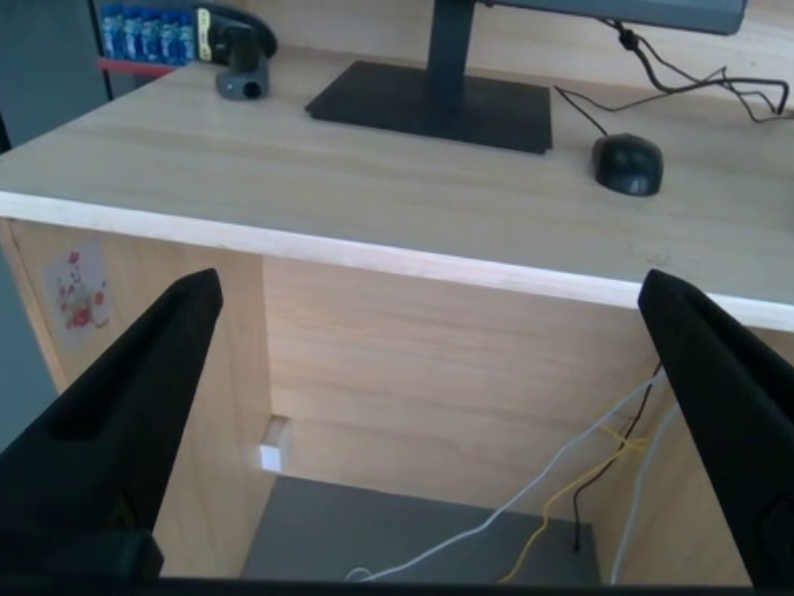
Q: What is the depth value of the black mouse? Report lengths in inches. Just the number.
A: 16.7
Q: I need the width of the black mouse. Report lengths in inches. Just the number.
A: 2.1
